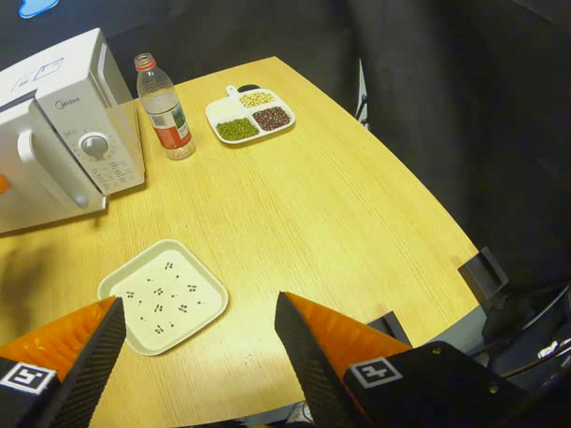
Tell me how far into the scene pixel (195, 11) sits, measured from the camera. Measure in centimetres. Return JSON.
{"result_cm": 53.8}
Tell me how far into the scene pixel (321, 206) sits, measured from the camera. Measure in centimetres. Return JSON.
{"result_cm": 43.9}
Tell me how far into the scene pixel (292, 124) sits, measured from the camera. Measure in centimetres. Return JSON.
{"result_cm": 54.1}
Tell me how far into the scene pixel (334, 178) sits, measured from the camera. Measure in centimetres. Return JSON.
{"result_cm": 46.7}
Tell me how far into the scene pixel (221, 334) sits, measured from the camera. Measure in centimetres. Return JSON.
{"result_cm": 33.4}
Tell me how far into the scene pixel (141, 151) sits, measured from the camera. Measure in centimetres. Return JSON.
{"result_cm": 50.0}
